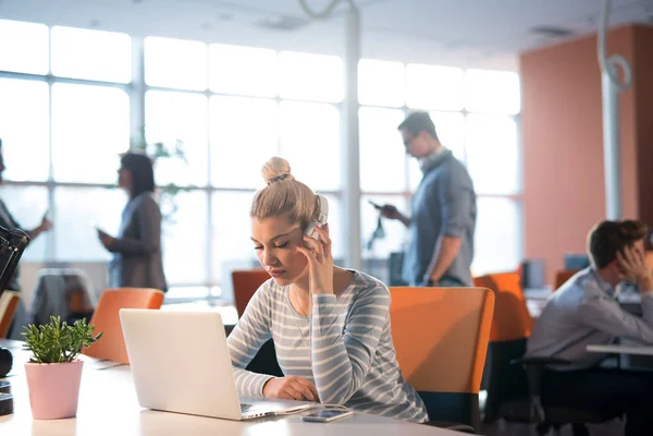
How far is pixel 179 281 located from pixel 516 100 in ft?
18.1

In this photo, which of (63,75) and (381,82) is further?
(381,82)

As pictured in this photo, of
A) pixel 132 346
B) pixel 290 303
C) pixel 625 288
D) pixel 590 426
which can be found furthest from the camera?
pixel 625 288

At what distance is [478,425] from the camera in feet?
6.72

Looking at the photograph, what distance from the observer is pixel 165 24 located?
918 cm

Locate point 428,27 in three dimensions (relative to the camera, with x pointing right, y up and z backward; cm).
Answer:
(110, 205, -948)

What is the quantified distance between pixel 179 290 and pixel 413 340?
26.4 ft

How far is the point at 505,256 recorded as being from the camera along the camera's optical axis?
12156mm

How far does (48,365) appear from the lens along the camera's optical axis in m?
1.56

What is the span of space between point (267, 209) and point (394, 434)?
0.76 m

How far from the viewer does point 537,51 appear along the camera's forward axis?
1061 centimetres

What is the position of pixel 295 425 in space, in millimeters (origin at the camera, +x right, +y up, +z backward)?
(-52, -347, -1474)

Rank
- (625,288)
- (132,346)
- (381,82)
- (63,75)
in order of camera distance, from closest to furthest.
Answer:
(132,346)
(625,288)
(63,75)
(381,82)

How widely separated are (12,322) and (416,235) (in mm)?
1862

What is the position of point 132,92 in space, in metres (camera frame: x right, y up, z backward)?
(-2.16, 1.40, -9.80)

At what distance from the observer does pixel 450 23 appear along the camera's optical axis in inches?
365

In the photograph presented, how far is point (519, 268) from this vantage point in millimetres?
8578

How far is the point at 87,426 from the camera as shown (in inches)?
58.9

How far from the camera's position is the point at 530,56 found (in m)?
10.7

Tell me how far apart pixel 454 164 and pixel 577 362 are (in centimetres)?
111

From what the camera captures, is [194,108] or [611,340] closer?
[611,340]

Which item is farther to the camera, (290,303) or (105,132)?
(105,132)

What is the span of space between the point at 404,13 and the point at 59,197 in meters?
4.09
